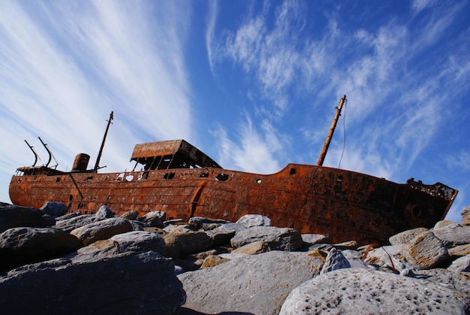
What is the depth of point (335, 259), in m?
2.836
